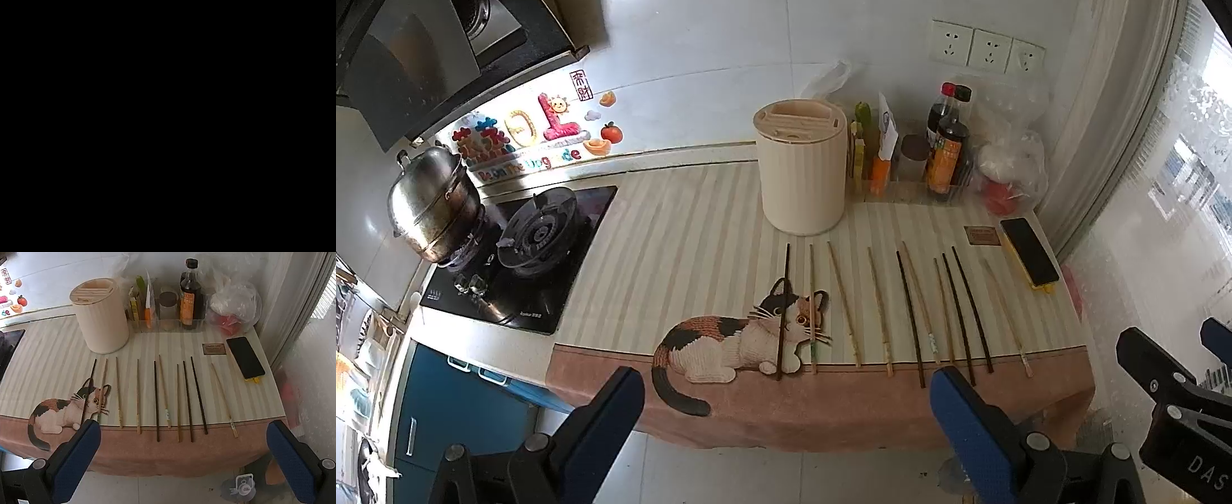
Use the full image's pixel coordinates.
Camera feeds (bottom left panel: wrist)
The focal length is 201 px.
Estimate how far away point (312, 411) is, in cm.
58.4
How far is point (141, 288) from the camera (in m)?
0.630
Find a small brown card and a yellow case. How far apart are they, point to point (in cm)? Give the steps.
Small brown card: pixel (214, 349), depth ~ 64.9 cm
Yellow case: pixel (245, 357), depth ~ 61.4 cm
Gap in the image plane ~ 9.9 cm
Depth gap = 64.9 - 61.4 = 3.5 cm
Distance = sqrt(gap in the image plane**2 + depth gap**2) = sqrt(9.9**2 + 3.5**2) = 10.5 cm
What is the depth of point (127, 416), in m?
0.496
